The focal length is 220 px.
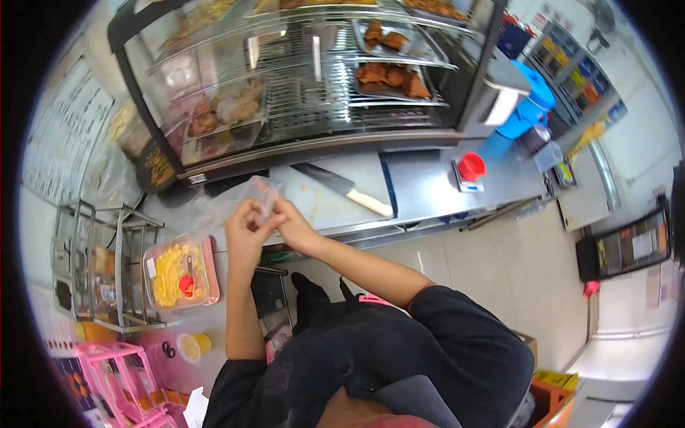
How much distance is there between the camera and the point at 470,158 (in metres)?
0.66

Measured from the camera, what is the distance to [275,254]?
1.04 m

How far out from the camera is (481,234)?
5.322 feet

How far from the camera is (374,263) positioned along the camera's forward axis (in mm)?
335

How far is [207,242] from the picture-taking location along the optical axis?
53.5cm

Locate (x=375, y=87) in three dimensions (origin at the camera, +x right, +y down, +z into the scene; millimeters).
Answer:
(60, -390, 587)

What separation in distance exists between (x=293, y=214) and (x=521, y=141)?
1.09m

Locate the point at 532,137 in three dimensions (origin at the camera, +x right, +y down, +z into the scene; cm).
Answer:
(88.6, -39.1, 77.7)

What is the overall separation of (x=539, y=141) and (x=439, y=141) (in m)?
0.72

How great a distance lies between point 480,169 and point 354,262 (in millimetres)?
592

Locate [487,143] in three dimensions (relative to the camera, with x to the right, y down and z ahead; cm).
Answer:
(61.0, -33.1, 84.0)

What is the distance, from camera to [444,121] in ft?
2.16

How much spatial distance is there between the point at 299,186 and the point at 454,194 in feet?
3.14

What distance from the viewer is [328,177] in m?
0.64

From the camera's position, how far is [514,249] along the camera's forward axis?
1.53m

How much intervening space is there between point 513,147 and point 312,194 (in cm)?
95.8

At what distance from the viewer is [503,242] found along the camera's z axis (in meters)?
1.58
